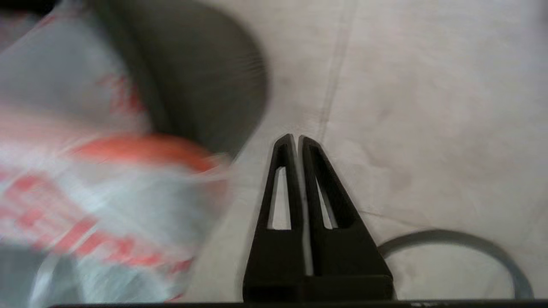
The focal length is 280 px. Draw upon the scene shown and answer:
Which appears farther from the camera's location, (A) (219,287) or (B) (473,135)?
(A) (219,287)

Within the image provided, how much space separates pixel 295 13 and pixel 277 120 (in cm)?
13.4

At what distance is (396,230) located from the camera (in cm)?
40.8

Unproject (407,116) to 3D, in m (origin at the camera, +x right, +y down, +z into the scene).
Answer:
(0.168, -0.047, 0.348)

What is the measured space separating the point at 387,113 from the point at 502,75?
128mm

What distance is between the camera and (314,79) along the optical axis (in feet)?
1.161

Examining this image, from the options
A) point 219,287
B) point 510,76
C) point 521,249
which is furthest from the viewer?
point 219,287

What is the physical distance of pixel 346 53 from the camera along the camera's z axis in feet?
1.102

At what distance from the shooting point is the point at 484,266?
0.401 m

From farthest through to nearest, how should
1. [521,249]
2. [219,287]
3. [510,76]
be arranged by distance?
[219,287] > [521,249] > [510,76]

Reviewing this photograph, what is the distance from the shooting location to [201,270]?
51.5 cm

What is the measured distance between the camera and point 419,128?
349 millimetres

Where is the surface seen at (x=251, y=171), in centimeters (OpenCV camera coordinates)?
(-3.4, 2.7, 42.0)

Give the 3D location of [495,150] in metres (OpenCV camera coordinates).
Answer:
(0.277, -0.004, 0.341)

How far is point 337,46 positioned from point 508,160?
25.7 cm

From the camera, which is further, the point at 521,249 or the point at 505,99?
the point at 521,249

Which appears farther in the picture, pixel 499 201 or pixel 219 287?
pixel 219 287

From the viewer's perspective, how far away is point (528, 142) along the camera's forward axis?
33.1cm

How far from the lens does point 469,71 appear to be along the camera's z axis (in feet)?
1.038

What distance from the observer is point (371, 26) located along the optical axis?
0.321 m

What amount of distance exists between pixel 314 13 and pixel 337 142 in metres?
0.165

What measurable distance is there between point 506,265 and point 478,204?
0.345 ft

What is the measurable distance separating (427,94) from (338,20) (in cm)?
13.9
